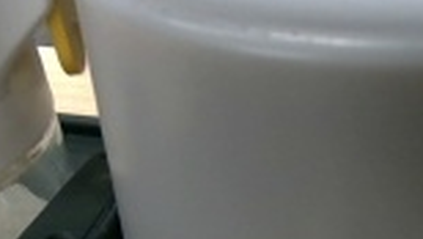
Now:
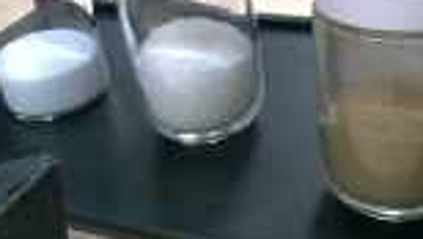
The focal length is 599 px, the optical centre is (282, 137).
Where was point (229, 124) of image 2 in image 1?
out of view
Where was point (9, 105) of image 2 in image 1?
out of view
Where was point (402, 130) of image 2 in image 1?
out of view
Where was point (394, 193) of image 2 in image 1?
out of view
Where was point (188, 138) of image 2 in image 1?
out of view
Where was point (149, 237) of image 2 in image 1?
out of view
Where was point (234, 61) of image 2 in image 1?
out of view
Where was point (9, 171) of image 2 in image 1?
on the gripper
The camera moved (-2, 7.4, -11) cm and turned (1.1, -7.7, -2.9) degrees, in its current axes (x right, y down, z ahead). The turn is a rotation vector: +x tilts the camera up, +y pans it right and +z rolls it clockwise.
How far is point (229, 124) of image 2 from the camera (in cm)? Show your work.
Same point in image 1: out of view, so can't triangulate
Depth ≈ 27.4 cm
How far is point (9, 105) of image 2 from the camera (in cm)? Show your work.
Same point in image 1: out of view, so can't triangulate
Depth ≈ 30.9 cm
